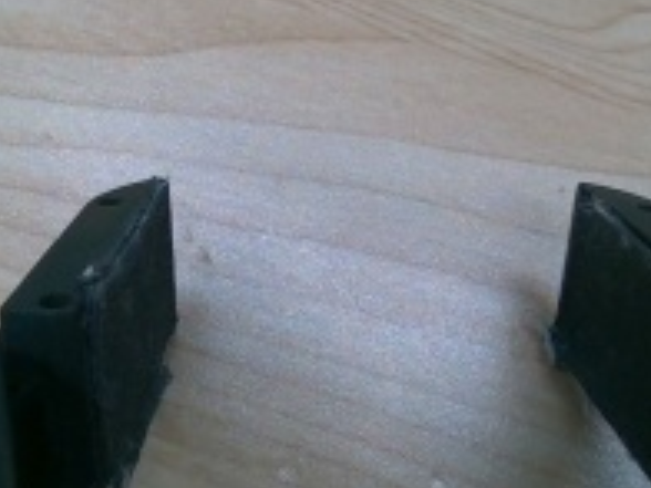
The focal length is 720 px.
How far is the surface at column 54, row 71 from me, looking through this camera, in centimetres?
12.8 cm
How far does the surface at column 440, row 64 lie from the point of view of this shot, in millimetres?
131 mm
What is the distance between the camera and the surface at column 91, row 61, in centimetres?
12.9 cm
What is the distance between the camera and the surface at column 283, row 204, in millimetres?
117 mm
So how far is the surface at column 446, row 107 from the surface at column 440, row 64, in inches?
0.4 in
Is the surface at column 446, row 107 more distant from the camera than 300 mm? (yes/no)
No
